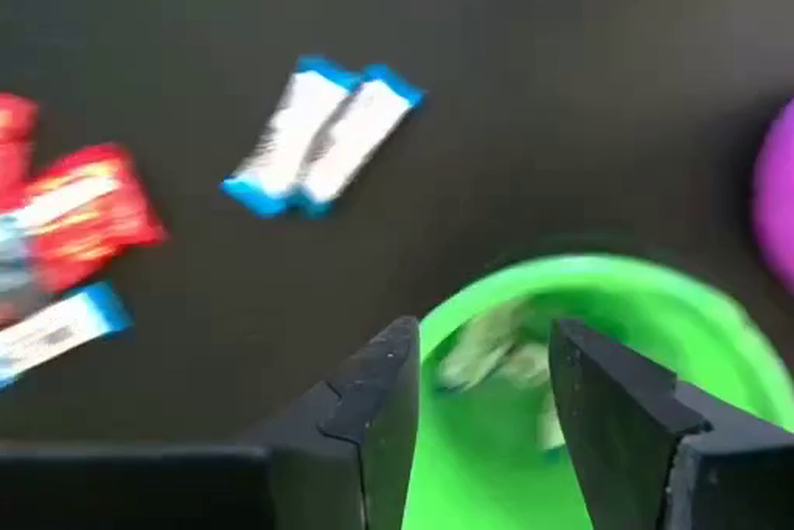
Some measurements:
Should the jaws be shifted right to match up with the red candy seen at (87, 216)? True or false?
False.

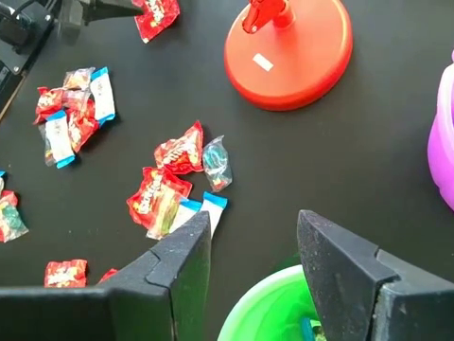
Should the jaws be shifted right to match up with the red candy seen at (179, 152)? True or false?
False.

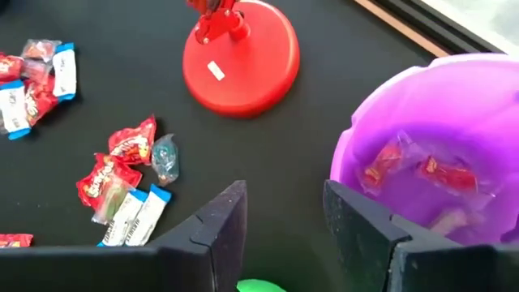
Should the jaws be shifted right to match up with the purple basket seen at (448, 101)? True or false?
True.

